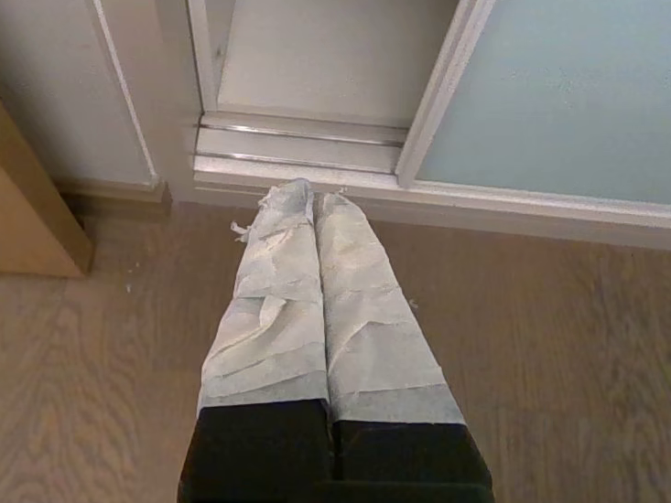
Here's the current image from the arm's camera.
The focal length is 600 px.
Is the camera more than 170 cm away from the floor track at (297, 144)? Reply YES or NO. NO
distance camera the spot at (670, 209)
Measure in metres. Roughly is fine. Approx. 0.80 m
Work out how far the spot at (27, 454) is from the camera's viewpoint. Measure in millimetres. Approx. 650 mm
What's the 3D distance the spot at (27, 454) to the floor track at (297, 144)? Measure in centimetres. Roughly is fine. Approx. 50 cm
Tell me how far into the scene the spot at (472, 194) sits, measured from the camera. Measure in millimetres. Approx. 781 mm
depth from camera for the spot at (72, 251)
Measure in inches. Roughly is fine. Approx. 26 in
